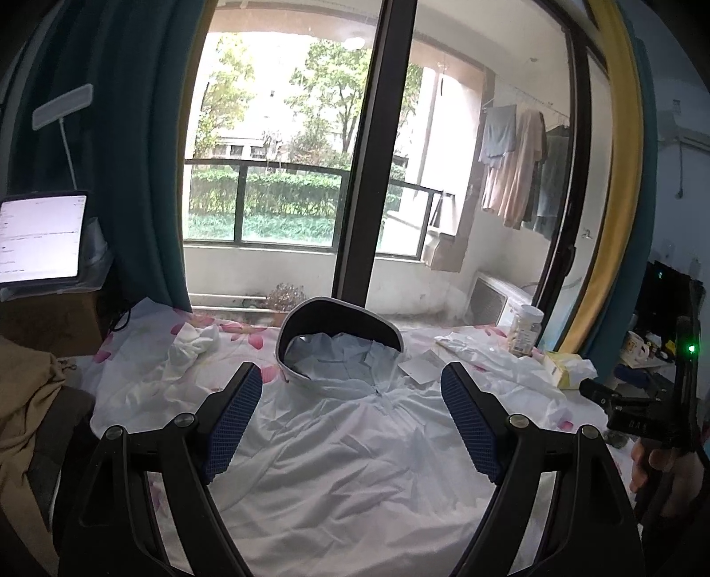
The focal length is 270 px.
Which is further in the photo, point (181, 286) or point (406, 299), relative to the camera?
point (406, 299)

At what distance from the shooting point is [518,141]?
1.152m

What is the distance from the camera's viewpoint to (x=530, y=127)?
1059 mm

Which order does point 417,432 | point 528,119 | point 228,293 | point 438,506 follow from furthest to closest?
point 228,293 → point 528,119 → point 417,432 → point 438,506

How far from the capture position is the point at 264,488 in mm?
216

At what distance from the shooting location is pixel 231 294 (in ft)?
5.936

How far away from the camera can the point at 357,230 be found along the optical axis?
1.887ft

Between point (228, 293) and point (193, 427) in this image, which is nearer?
point (193, 427)

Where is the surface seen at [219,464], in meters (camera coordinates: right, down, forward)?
(-0.042, 0.055, 0.067)

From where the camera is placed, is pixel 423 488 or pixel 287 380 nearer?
pixel 423 488

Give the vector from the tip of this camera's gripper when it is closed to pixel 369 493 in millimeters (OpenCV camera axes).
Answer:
(19, 183, 106)

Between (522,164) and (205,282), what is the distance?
2.104 metres

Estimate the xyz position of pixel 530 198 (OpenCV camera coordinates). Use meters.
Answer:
(1.003, -0.519, 1.239)

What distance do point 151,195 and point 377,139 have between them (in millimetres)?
445

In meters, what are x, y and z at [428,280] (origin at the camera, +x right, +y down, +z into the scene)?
(0.647, -0.089, 2.250)

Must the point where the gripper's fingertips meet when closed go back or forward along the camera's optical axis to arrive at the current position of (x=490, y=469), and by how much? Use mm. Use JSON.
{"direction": "back", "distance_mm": 68}

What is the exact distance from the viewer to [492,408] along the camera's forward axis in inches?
3.07

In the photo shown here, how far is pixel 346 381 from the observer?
40.1 cm

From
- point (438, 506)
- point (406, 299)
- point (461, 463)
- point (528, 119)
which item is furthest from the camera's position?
point (406, 299)

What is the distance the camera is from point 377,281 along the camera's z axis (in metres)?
2.152

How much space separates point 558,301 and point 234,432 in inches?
48.18

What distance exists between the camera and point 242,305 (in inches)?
71.64

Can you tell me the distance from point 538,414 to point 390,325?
1.076 ft

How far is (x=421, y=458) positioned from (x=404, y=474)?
35 mm

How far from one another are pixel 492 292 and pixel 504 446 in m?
2.339

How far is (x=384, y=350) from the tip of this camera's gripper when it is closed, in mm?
363

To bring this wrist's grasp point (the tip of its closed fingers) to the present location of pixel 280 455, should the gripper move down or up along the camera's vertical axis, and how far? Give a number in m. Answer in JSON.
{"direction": "down", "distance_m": 0.152}
